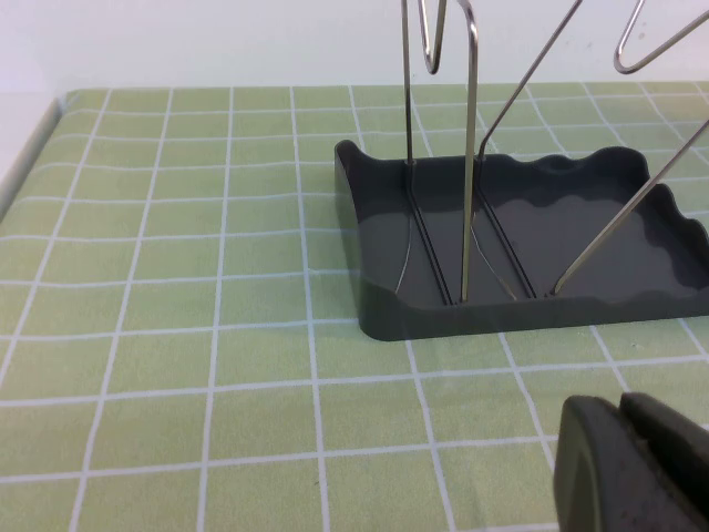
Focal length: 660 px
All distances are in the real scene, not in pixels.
The distance from pixel 376,132 to pixel 44,83 is 29 cm.
In this image, pixel 376,132 is behind pixel 437,251 by roughly 11 cm.
The segment joining pixel 368,114 and pixel 513,290 has a length of 23 cm.
Measured from the camera, pixel 417,77 is 58 cm away.
The distance separating pixel 417,77 and pixel 437,251 is roughly 23 cm.
Of pixel 550,331 and pixel 368,114, nearest the camera position is pixel 550,331.
The distance between the camera and pixel 513,290 comes out to 38 cm.
